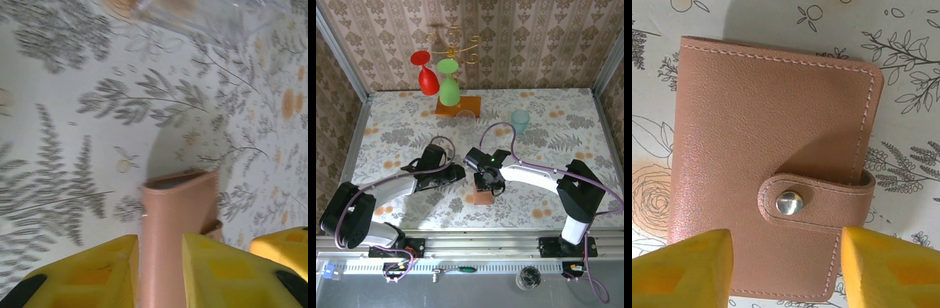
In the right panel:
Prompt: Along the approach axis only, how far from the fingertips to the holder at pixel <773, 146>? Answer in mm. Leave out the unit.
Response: 32

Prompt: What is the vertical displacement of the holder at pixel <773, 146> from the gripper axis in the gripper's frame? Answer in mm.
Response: 14 up

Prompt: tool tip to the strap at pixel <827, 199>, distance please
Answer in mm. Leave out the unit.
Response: 28

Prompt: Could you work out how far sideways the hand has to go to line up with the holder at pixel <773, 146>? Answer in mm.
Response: 5 left

